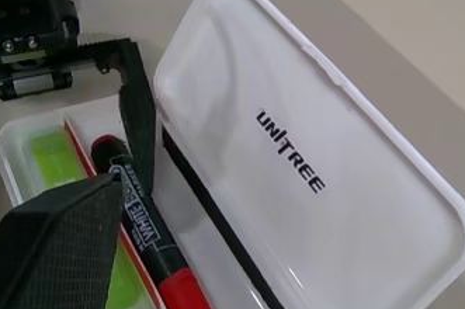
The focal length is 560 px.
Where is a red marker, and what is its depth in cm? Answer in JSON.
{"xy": [158, 249], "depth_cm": 25.1}
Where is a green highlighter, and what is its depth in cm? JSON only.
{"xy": [58, 165], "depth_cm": 28.9}
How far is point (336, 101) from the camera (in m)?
0.238
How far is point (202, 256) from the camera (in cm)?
27.9
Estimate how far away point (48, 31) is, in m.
0.246
